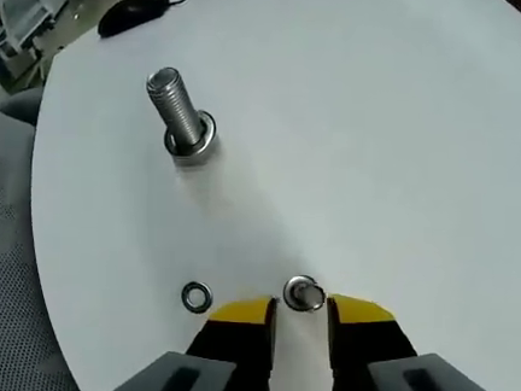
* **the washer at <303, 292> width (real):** 2.3cm
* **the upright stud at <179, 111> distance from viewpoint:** 12.5cm
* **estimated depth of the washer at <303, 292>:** 13.2cm
